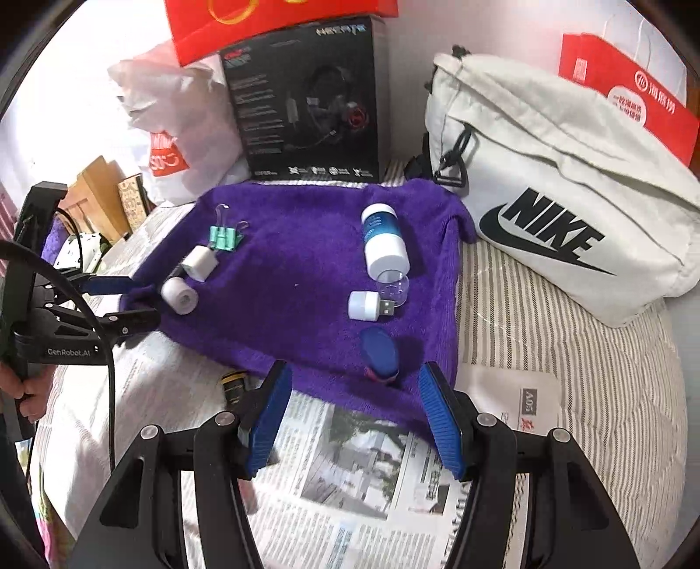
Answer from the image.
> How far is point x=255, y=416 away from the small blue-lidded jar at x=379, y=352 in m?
0.101m
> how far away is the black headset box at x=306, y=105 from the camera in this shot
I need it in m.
0.275m
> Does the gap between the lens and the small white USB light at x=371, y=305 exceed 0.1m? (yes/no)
yes
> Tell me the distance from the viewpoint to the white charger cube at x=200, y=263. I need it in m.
0.250m
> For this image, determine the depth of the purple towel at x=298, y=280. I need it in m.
0.252m
